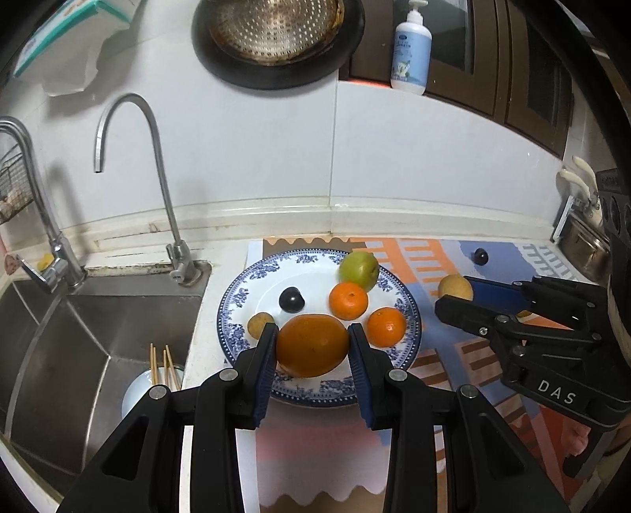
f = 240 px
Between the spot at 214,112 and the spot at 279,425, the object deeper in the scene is the spot at 214,112.
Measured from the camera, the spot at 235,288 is 27.7 cm away.
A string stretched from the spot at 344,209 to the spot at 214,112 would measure 25.4 cm.
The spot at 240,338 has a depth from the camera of 22.5 cm.
